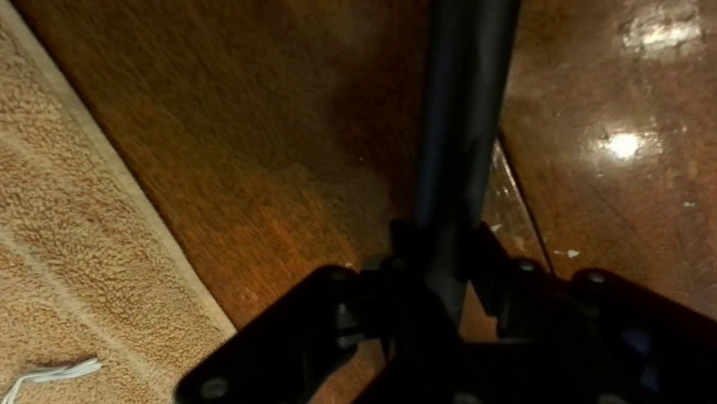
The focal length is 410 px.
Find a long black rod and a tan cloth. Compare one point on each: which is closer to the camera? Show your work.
Long black rod: at (474, 23), depth ≈ 11.6 cm
Tan cloth: at (105, 298), depth ≈ 20.8 cm
Depths: 11.6 < 20.8
Answer: long black rod
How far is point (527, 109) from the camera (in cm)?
16.0
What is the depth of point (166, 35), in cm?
15.3
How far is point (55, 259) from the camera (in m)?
0.20
